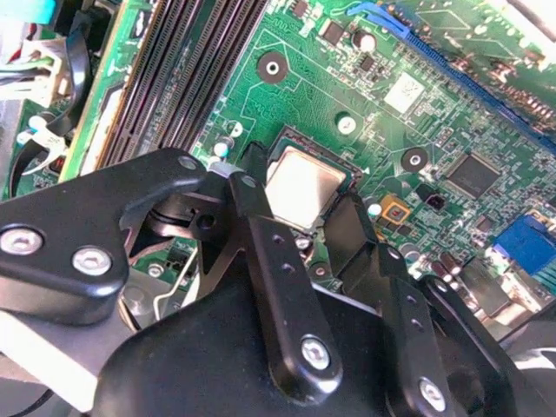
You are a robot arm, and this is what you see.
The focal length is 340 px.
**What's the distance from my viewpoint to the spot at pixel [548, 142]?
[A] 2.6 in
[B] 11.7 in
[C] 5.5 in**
C

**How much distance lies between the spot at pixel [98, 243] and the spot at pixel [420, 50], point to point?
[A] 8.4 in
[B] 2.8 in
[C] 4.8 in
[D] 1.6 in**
C

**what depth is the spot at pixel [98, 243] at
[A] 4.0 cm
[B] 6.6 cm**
B

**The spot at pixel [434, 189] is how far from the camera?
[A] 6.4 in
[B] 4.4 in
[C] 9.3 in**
A

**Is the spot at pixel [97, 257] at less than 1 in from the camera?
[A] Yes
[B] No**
B

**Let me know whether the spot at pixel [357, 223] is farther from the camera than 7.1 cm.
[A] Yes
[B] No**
A

